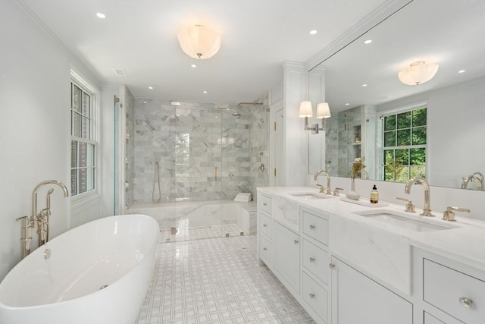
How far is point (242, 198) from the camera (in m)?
4.531
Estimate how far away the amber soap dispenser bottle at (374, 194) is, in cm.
174.3
